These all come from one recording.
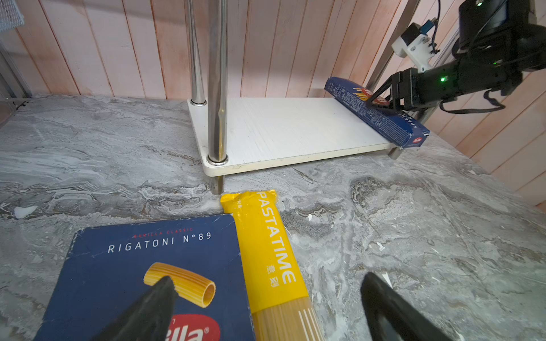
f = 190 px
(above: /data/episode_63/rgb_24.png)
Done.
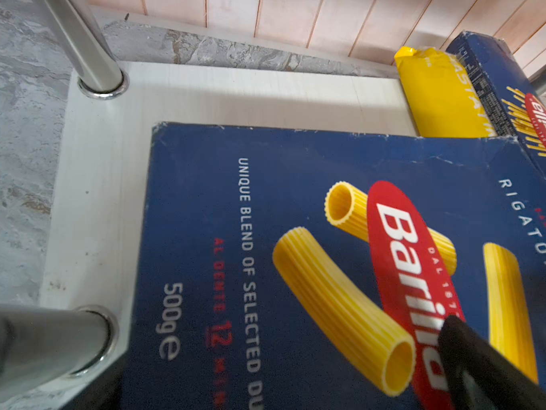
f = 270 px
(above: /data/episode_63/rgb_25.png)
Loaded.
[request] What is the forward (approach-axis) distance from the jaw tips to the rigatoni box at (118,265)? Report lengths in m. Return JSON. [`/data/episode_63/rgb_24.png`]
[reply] {"value_m": 0.052}
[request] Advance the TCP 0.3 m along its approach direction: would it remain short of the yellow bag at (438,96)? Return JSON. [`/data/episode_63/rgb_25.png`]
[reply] {"value": false}
